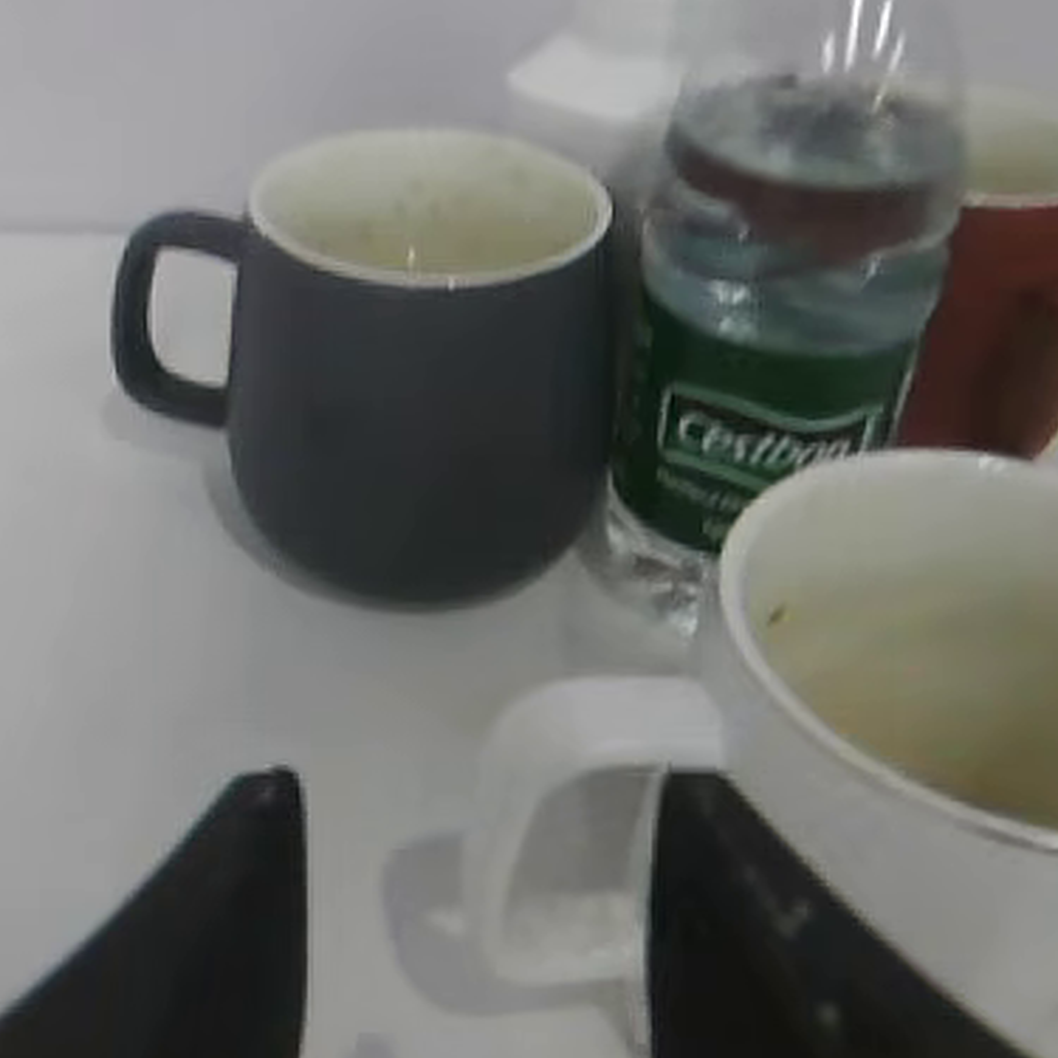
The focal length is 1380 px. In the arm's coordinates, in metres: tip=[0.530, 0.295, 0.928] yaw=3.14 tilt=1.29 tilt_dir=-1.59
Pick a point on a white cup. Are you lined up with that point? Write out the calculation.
White cup: at (1008, 715)
Where the gripper would land if lowered straight down: below the picture
Offset right in the picture ~ 0.096 m
Offset up in the picture ~ 0.089 m
Picture right, in the arm's axes = (cos(yaw), sin(yaw)) = (cos(3.14), sin(3.14)) = (-1.000, 0.002)
Picture up, in the arm's axes = (-sin(yaw), cos(yaw)) = (-0.002, -1.000)
Move = offset right * picture right + offset up * picture up = 0.096 * (-1.000, 0.002) + 0.089 * (-0.002, -1.000) = (-0.096, -0.089) m
Target = tip + move = (0.530, 0.295) + (-0.096, -0.089) = (0.434, 0.206) m
Length of the move = sqrt((-0.096)**2 + (-0.089)**2) = 0.131 m
Lined up (within 0.02 m)? 0.131 >= 0.02, so no
